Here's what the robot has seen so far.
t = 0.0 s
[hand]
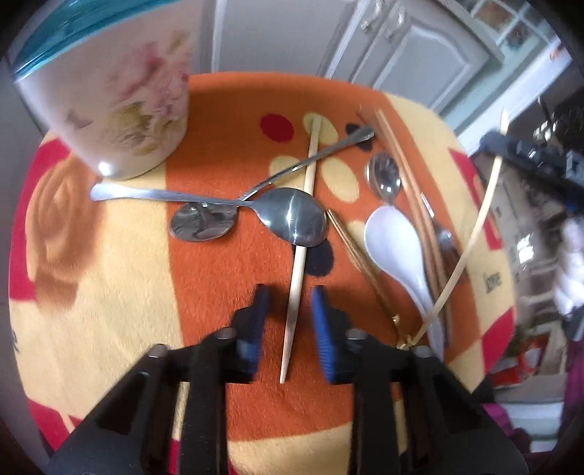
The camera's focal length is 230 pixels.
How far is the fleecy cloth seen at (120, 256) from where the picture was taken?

11.2 centimeters.

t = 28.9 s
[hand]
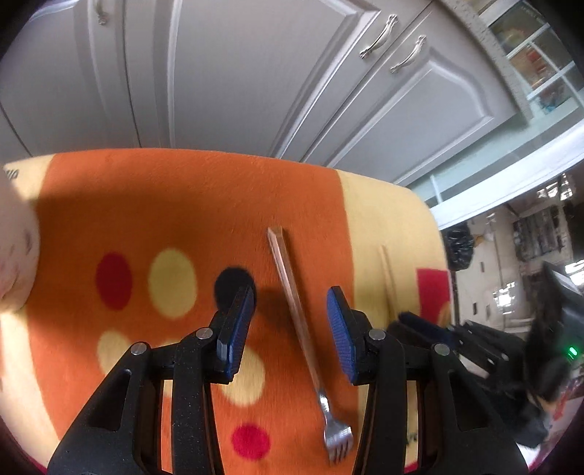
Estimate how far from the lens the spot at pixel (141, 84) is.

28.2 centimeters.

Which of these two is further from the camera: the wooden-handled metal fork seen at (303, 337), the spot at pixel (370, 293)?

The spot at pixel (370, 293).

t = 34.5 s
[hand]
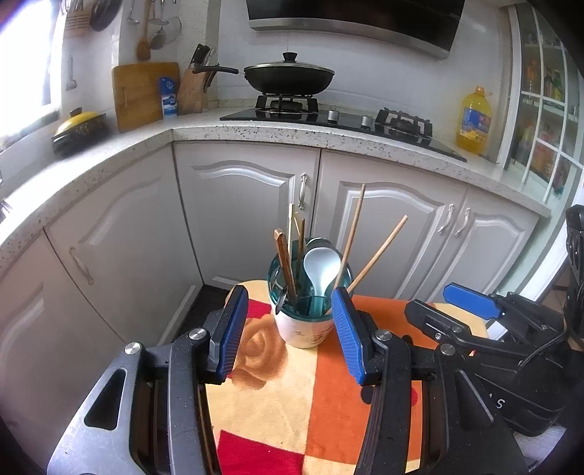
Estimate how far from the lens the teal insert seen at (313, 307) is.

32.4 centimeters.

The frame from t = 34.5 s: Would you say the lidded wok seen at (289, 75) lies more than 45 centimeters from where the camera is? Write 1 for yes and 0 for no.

1

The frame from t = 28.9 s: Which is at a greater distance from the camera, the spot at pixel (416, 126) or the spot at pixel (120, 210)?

The spot at pixel (416, 126).

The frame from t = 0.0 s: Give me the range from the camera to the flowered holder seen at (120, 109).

7.3 centimeters.

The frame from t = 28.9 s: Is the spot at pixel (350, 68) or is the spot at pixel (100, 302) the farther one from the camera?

The spot at pixel (350, 68).

